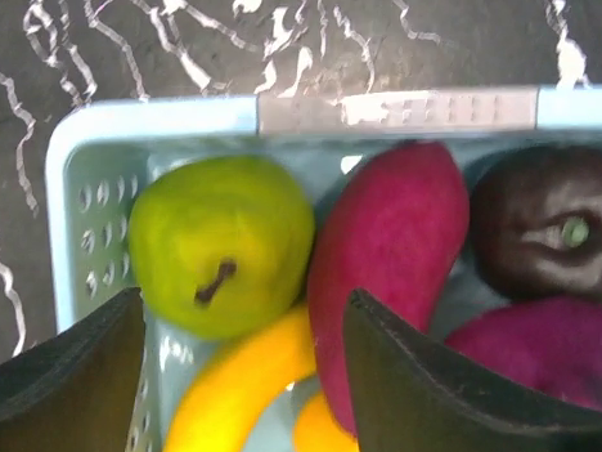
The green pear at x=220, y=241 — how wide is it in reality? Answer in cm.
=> 6.8 cm
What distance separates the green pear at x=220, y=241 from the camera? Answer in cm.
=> 18.1 cm
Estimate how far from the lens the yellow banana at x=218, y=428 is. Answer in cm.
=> 22.8 cm
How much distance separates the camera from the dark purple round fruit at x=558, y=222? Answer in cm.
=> 18.3 cm
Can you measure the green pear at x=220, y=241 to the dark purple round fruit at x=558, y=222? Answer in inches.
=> 4.4 in
